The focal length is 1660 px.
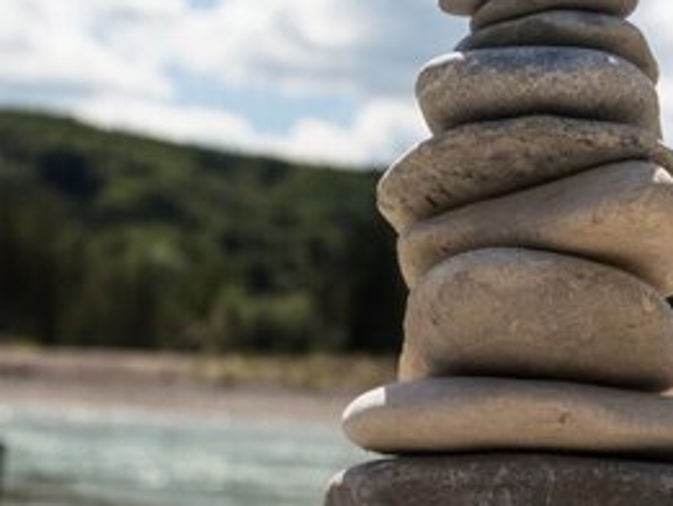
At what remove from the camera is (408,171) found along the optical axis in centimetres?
555

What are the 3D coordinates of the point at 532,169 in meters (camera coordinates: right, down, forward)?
(0.63, -0.27, 5.35)

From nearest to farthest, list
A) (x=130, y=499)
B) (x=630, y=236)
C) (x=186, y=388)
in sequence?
1. (x=630, y=236)
2. (x=130, y=499)
3. (x=186, y=388)

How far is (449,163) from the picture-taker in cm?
544

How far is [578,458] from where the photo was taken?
5202 millimetres

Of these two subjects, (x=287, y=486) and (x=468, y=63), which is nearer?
(x=468, y=63)

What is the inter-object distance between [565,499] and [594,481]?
11 cm

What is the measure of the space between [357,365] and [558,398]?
53.8 m

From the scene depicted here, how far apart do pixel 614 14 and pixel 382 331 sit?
72.7 metres

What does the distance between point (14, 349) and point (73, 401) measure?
1792 centimetres

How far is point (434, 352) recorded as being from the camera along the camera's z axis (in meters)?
5.41

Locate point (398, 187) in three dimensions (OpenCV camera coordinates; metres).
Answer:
(0.21, -0.22, 5.62)

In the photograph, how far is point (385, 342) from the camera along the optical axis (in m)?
77.0

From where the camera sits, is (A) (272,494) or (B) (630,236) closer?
(B) (630,236)

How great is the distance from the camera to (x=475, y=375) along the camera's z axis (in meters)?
5.36

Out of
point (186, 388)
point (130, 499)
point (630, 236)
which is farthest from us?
point (186, 388)

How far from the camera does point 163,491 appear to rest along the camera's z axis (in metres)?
23.5

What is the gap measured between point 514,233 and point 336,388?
4539 cm

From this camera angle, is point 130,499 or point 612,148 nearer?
point 612,148

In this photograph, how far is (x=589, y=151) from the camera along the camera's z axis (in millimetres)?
5266

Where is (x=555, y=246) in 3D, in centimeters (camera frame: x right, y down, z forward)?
(69, -2, 522)

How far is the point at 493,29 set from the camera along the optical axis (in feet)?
18.3

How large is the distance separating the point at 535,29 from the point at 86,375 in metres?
47.5
